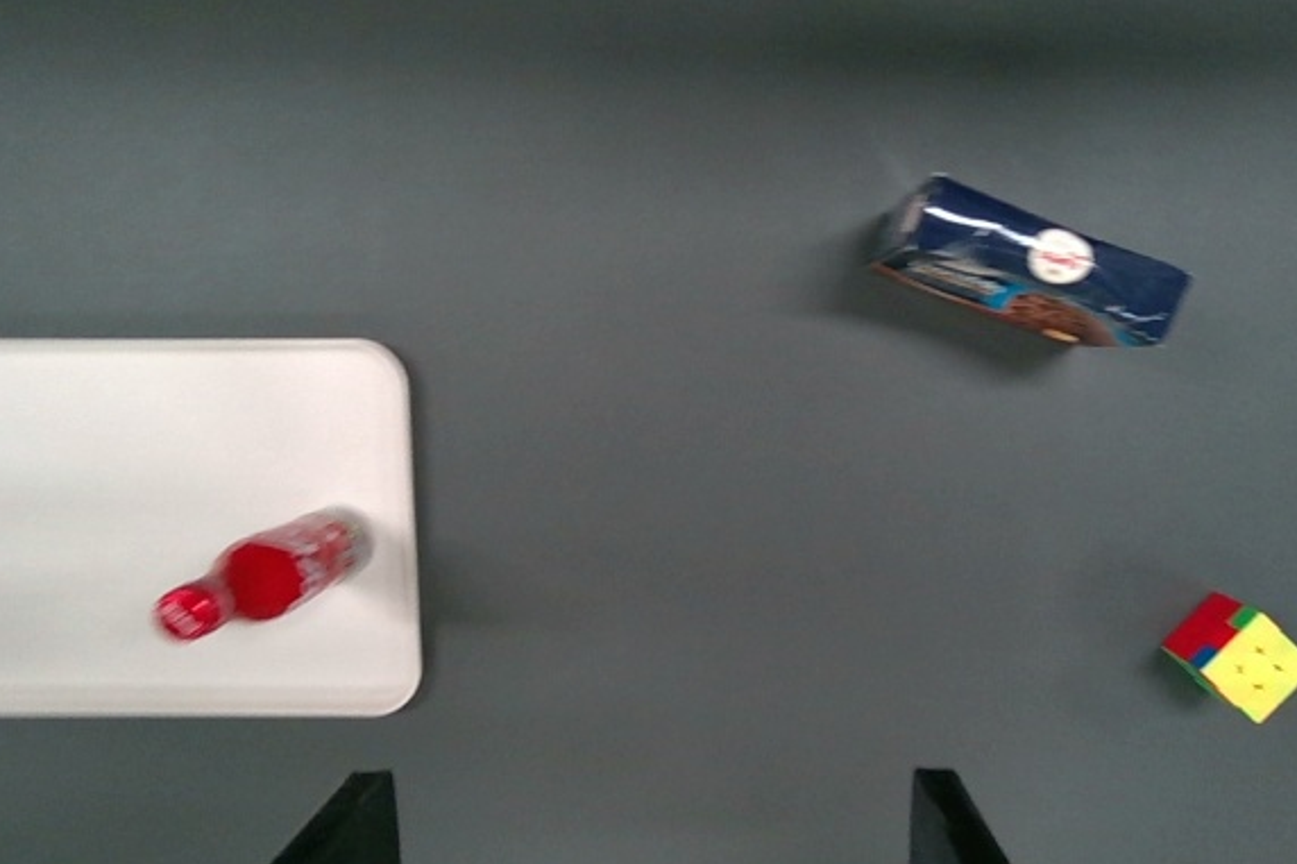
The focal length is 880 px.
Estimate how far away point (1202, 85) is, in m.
0.581
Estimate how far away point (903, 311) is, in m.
0.601
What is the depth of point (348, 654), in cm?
63.1
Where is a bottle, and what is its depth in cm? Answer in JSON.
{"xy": [284, 565], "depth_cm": 50.0}
